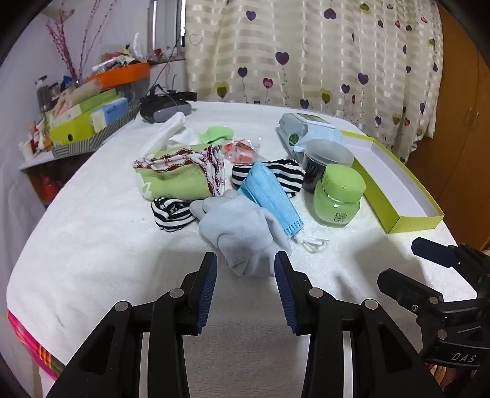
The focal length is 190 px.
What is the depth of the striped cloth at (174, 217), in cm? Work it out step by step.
Physical size: about 3.5 cm
Edge pixels: (169, 198), (178, 230)
Size in the image = sqrt((178 - 169)^2 + (230 - 198)^2) = 33 px
Distance from the camera = focal length * physical size / size in the image = 190 * 3.5 / 33 = 20.2 cm
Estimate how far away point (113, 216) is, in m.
0.20
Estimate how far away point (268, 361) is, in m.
0.10
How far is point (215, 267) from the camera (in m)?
0.11
